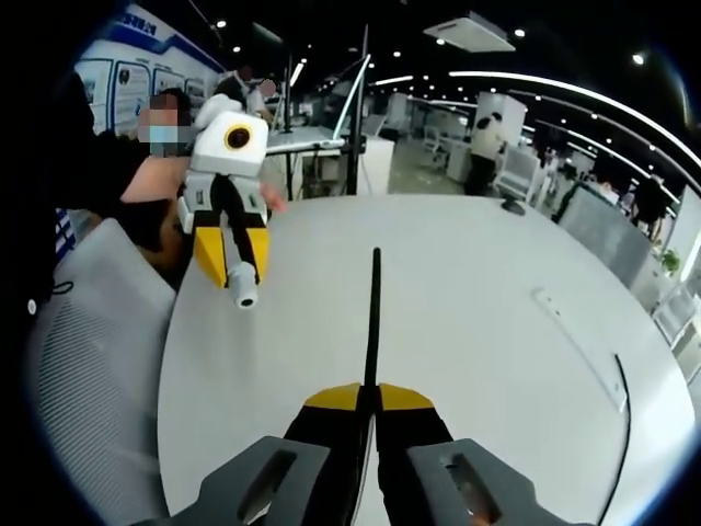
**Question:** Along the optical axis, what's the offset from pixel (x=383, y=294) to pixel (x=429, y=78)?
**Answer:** about 3.34m

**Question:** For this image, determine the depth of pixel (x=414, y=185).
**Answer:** about 3.02m

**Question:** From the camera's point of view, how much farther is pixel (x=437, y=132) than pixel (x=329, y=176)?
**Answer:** about 1.45m

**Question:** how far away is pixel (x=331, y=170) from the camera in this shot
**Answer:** about 2.25m

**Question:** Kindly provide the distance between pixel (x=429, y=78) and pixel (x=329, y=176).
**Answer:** about 4.08m

